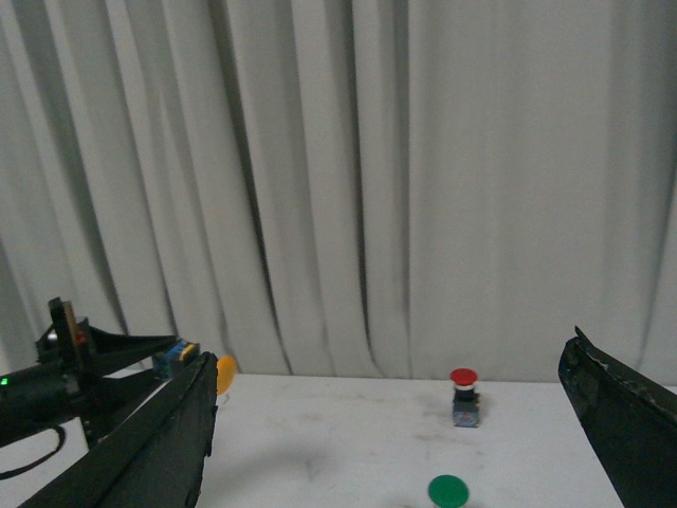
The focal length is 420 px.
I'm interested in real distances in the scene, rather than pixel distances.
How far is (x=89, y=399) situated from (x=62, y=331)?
0.188 ft

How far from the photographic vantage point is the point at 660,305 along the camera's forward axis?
558mm

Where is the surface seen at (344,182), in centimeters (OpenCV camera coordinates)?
(0.7, -11.2, 61.5)

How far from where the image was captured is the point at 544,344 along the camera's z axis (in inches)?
24.74

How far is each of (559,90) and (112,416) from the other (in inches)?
23.14

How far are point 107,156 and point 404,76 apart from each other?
52.2 centimetres

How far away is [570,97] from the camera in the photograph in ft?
1.679

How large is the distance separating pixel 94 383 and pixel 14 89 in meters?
0.684

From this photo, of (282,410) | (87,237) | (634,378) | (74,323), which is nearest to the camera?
(634,378)

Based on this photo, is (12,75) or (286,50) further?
(12,75)

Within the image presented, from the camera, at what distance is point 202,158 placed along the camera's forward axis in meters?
0.661

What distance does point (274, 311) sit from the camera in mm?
756

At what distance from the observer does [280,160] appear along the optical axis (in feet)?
2.097

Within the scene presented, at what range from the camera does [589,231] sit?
55.4cm

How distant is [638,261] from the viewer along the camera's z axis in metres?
0.558

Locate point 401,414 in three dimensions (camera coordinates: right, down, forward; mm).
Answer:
(93, 233, 632)

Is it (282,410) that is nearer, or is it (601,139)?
(601,139)

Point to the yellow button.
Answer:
(225, 374)
